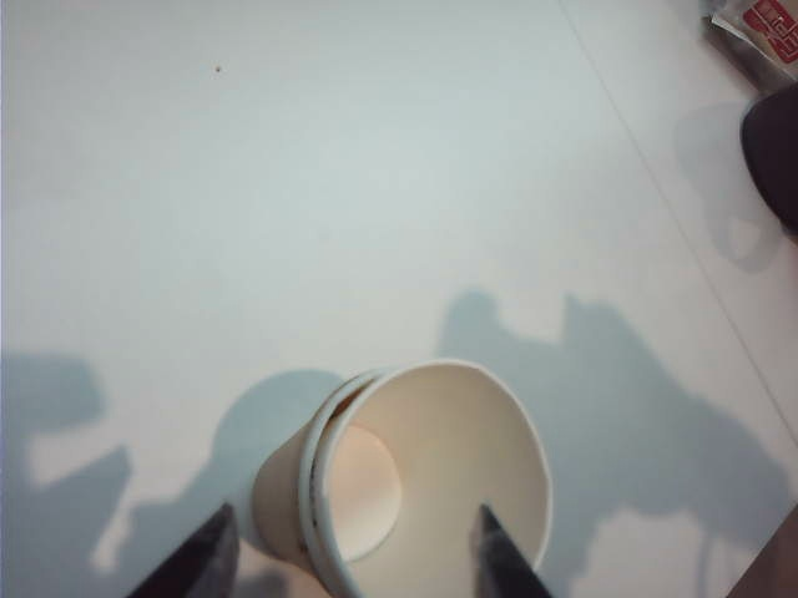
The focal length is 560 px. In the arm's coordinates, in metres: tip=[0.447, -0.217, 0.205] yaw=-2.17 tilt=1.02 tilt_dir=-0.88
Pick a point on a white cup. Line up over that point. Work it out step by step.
White cup: pixel (369, 498)
Where the gripper would land: (214, 551)
Offset right in the image ≈ 0.065 m
Offset up in the image ≈ 0.024 m
Image right, in the arm's axes = (cos(yaw), sin(yaw)) = (cos(-2.17), sin(-2.17)) = (-0.564, -0.826)
Image up, in the arm's axes = (-sin(yaw), cos(yaw)) = (0.826, -0.564)
Move = offset right * image right + offset up * image up = 0.065 * (-0.564, -0.826) + 0.024 * (0.826, -0.564) = (-0.017, -0.067) m
New position = tip + move = (0.447, -0.217) + (-0.017, -0.067) = (0.430, -0.284) m
Distance to move = sqrt((-0.017)^2 + (-0.067)^2) = 0.069 m
Already lined up (within 0.02 m)? 0.069 >= 0.02, so no
